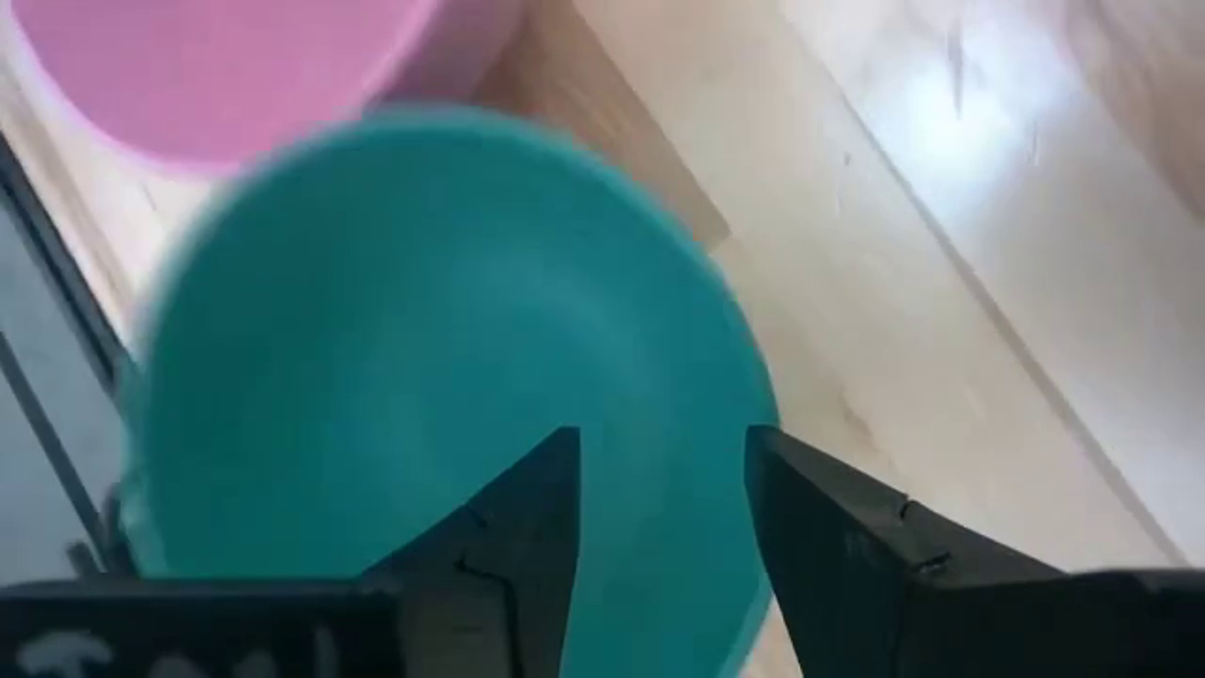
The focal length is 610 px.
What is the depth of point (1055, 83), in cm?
14.8
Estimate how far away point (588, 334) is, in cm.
17.8
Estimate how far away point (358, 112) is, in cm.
12.9
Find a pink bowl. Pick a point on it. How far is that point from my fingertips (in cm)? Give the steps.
Where the fingertips would meet: pixel (663, 446), depth ≈ 10.9 cm
Pink bowl: pixel (202, 78), depth ≈ 17.5 cm
Forward = object depth − fingertip depth = 17.5 − 10.9 = 6.6 cm
Right of the fingertips ≈ -12.6 cm
Down from the fingertips ≈ -9.5 cm
Total distance = √(forward² + right² + down²) = √(6.6² + (-12.6)² + (-9.5)²) = 17.1 cm
